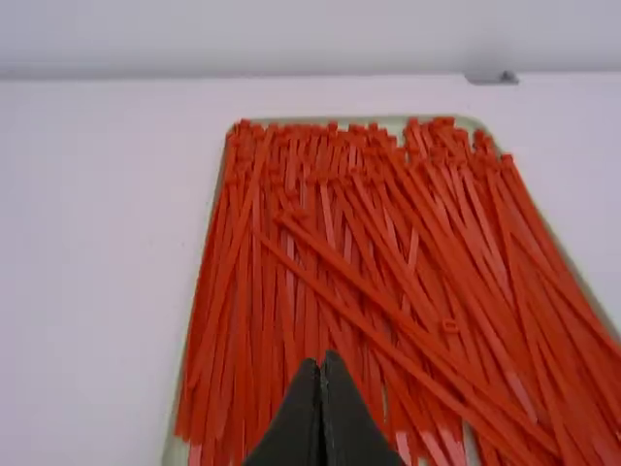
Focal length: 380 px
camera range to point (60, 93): 44.2 centimetres
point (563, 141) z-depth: 38.8 centimetres
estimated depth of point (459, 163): 33.4 centimetres
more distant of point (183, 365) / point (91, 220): point (91, 220)
